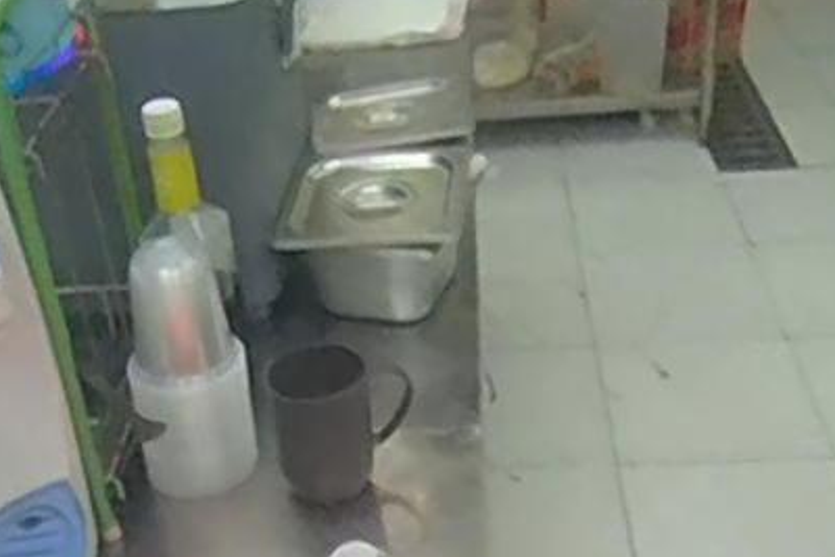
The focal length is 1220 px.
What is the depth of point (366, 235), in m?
1.119
